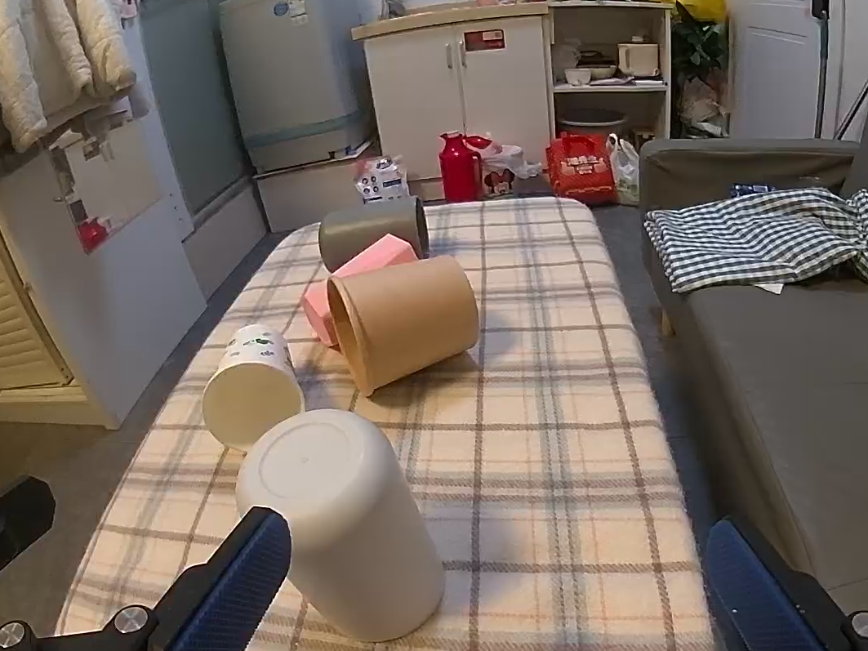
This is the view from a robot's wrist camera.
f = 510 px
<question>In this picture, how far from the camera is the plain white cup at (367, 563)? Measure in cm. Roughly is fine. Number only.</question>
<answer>18</answer>
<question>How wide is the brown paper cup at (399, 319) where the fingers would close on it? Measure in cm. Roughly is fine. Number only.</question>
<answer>7</answer>
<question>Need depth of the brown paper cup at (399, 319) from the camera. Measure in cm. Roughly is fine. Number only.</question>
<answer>32</answer>
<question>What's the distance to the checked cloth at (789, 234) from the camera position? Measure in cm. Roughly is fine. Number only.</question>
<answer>80</answer>
